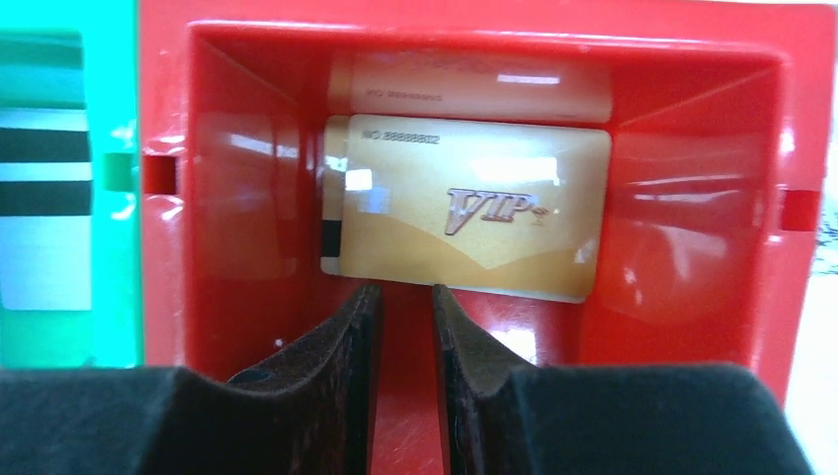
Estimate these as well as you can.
Q1. Viewed in portrait after a clockwise quarter-turn, does the glossy red plastic bin at x=719, y=66 lie toward the top or bottom?
A1. Bottom

Q2. Which side of the photo is the glossy red plastic bin at x=719, y=66 on, left or right?
A2. Right

